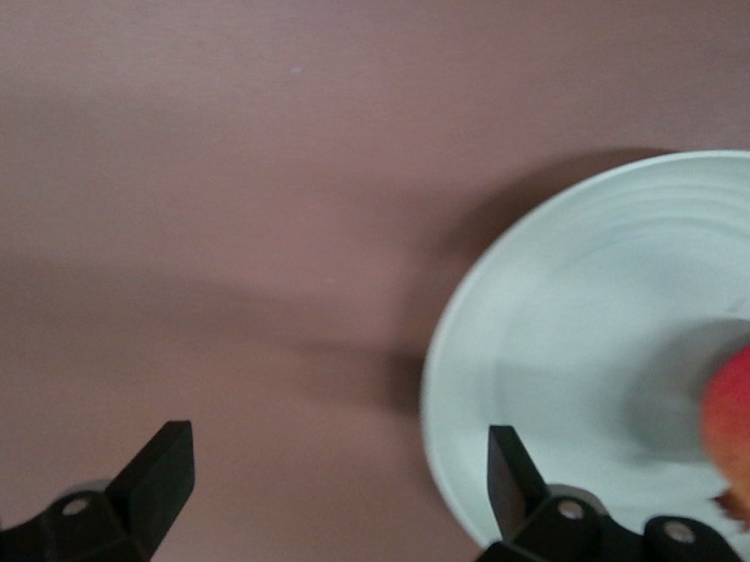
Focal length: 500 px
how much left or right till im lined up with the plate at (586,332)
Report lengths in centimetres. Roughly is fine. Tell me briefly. Approximately 11cm to the right.
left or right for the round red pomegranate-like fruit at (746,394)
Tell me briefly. Hmm, right.
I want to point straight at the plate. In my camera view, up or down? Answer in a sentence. That's a move up.
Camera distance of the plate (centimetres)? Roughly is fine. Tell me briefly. Roughly 24cm from the viewpoint.
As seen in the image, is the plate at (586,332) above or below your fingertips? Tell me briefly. In the image, the plate at (586,332) is above the fingertips.
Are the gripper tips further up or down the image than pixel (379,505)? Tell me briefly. In the image, the gripper tips appear further up.
